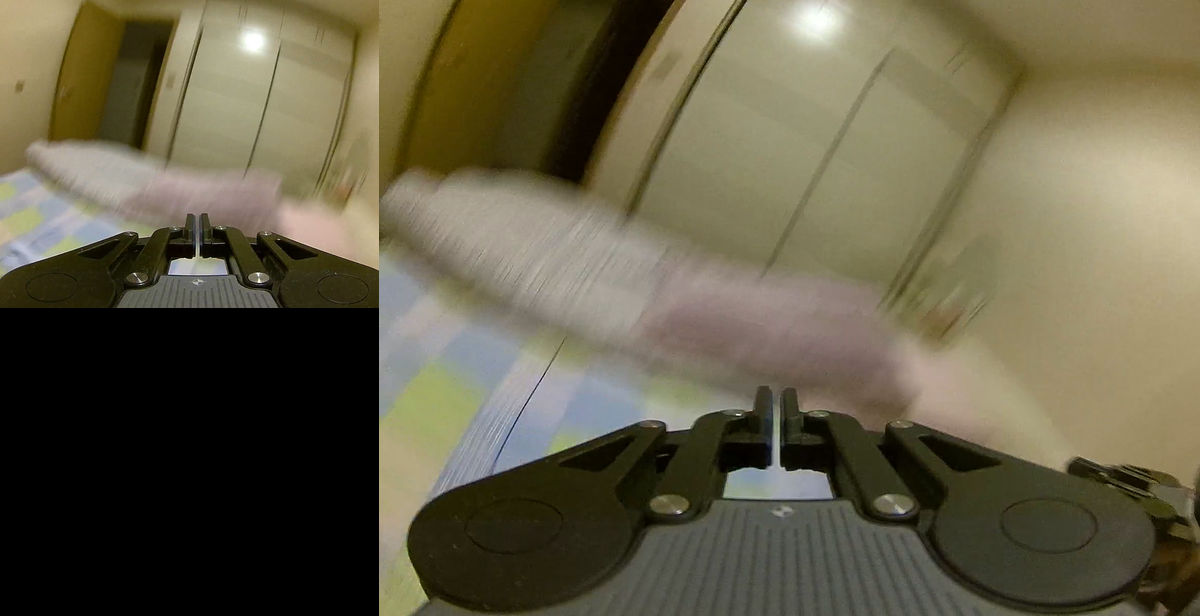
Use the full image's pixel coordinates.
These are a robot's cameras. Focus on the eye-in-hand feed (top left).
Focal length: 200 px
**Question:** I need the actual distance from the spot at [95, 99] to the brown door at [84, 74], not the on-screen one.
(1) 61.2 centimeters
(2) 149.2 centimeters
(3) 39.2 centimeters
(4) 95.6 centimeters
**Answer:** 3

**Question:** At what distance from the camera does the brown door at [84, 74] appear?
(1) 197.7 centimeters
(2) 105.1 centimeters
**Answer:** 1

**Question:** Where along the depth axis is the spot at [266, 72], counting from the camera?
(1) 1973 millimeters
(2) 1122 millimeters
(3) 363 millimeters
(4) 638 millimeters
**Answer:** 1

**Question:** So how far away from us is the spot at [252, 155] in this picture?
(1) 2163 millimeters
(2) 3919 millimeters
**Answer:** 1

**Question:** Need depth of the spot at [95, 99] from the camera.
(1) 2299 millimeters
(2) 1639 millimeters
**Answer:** 1

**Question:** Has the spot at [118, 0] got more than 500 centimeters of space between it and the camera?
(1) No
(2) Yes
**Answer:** 1

